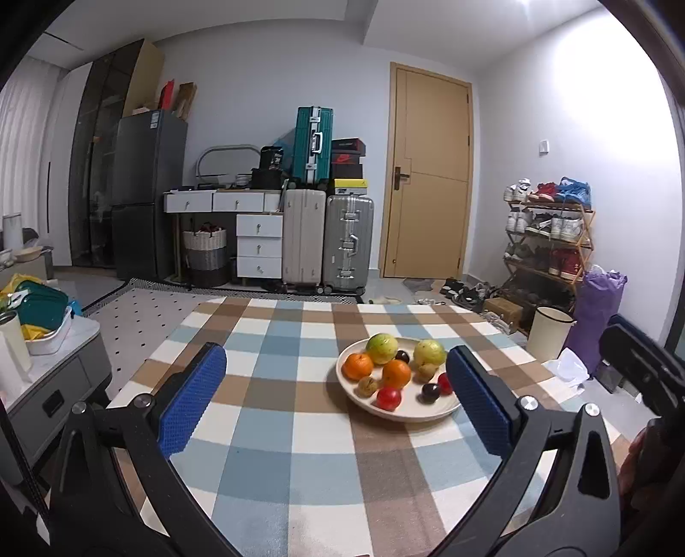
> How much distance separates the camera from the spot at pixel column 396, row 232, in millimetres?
2751 mm.
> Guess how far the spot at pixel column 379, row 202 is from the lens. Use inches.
103.1 in.
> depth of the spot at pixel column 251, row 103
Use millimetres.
2184 mm.
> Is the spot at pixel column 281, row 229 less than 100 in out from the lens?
Yes.
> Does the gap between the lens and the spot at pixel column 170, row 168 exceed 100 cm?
Yes.
